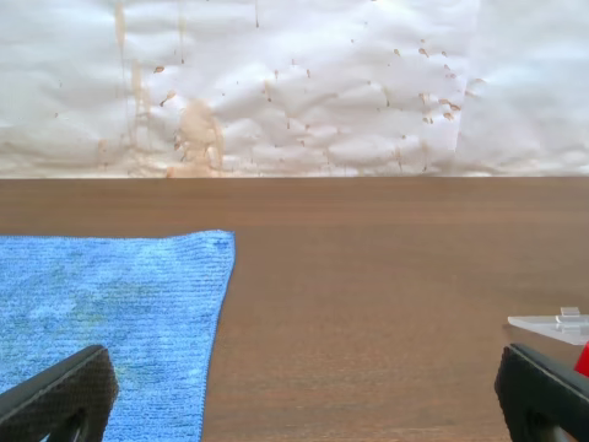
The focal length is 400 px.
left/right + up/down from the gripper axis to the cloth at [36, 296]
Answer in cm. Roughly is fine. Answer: 26 left, then 15 down
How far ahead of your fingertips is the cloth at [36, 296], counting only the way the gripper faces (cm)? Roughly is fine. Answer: 21
